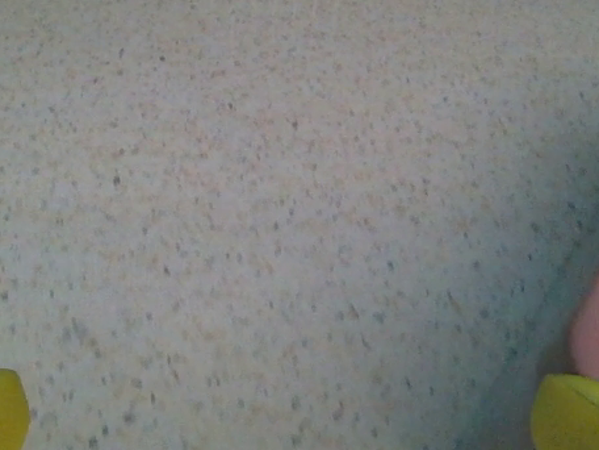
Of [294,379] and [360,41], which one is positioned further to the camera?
[360,41]

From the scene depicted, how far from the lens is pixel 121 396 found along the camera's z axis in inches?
6.50

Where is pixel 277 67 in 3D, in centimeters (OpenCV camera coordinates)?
(-1.3, -9.4, 30.4)

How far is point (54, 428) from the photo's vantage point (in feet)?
0.512

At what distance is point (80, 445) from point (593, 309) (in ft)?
0.472

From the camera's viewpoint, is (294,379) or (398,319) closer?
(294,379)

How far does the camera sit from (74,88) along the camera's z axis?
10.73 inches

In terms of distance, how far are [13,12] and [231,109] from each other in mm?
179

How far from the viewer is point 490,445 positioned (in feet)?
0.442

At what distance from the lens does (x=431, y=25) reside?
0.356 metres

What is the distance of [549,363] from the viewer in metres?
0.107

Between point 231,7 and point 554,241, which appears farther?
point 231,7

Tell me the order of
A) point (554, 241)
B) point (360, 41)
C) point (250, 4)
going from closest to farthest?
point (554, 241) → point (360, 41) → point (250, 4)

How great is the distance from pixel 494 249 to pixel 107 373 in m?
0.162

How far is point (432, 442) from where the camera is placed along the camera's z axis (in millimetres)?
166

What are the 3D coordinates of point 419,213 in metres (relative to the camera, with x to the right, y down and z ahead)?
(0.054, -0.005, 0.233)

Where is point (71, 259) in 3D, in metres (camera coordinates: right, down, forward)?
(-0.091, 0.014, 0.198)

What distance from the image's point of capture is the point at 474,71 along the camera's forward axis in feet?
1.050

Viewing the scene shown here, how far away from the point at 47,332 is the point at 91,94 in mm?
147

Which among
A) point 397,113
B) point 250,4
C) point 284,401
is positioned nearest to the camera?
point 284,401

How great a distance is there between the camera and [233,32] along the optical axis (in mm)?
327

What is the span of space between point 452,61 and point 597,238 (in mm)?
147

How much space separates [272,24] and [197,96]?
0.317 ft
